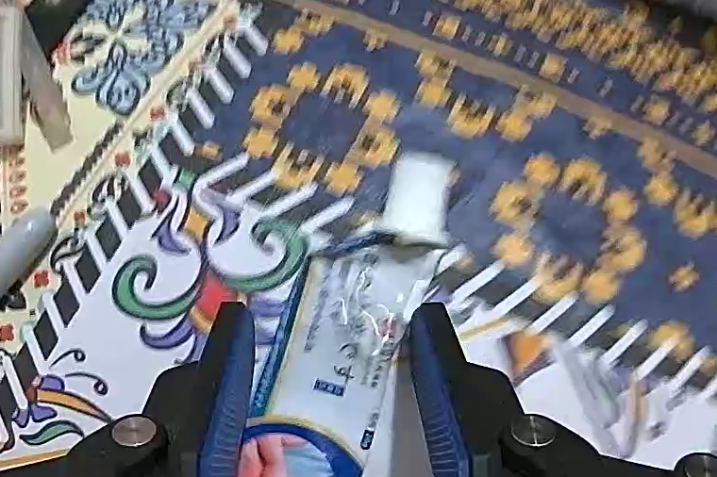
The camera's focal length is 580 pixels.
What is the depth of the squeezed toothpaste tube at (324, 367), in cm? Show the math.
Actual size ≈ 2.7 cm
Opposite edges: (270, 349), (386, 389)
Size in pixels = sqrt((386 - 270)^2 + (389 - 349)^2) = 123 px
Distance = focal length * actual size / size in pixels = 580 * 2.7 / 123 = 12.7 cm
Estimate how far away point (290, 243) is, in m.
0.142
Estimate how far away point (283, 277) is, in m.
0.137
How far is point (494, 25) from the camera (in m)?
0.178
